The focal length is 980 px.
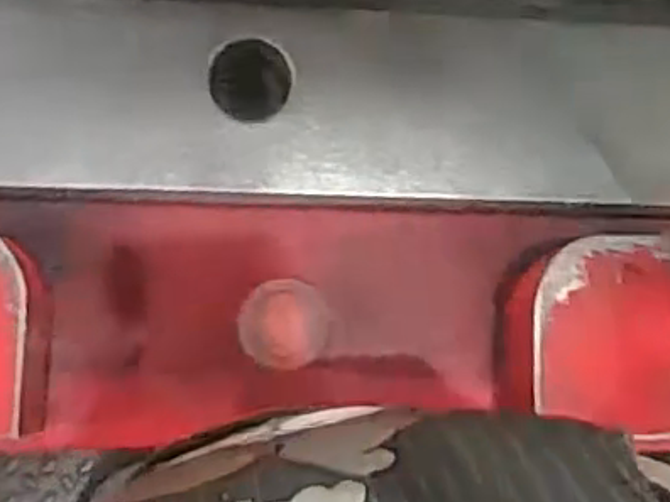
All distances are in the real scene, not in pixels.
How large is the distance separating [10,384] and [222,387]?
153 mm

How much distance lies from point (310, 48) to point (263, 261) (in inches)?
5.78

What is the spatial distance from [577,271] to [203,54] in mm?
258

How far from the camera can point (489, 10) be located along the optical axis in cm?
59.9

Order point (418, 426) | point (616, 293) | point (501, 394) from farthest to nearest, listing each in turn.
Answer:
point (501, 394), point (616, 293), point (418, 426)

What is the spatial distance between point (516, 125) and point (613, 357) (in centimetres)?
15.6

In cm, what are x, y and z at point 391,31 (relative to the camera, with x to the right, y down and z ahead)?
(3.5, -13.6, 60.2)

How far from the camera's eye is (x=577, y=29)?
1.948 ft

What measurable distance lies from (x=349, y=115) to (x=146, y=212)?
0.472ft

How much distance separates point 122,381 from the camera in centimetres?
63.9

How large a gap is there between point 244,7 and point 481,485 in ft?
1.194

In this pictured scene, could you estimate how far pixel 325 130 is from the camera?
24.09 inches

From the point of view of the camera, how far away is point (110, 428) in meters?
0.635

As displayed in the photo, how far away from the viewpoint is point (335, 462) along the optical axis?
335 millimetres

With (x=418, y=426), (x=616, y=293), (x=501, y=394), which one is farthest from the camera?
(x=501, y=394)

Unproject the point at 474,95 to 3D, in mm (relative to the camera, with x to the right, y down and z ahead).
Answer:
(89, -99, 616)

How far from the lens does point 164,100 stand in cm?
59.7

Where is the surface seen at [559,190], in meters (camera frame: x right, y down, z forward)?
(0.144, -0.039, 0.622)

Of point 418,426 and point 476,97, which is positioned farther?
point 476,97

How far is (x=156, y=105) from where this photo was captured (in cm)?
59.8

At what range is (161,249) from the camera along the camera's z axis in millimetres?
638

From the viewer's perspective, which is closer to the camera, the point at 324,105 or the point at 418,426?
the point at 418,426
